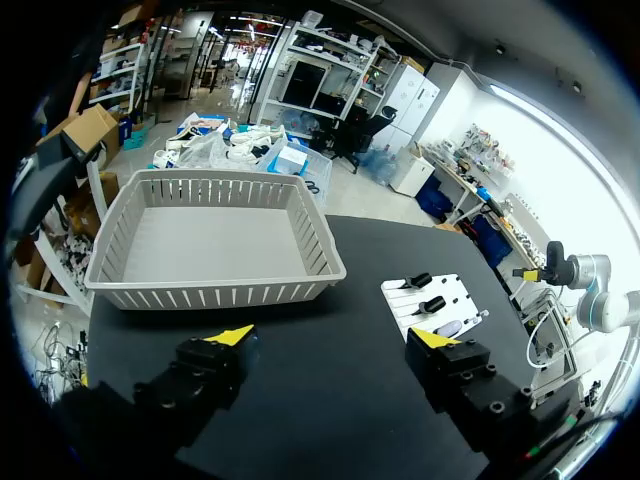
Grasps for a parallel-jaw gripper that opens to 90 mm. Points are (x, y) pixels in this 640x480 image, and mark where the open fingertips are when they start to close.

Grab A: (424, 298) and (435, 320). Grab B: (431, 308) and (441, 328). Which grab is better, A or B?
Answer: A

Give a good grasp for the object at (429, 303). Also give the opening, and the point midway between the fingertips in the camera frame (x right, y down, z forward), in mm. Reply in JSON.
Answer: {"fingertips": [[419, 300], [430, 321]], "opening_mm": 48, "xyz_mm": [177, 116, 376]}

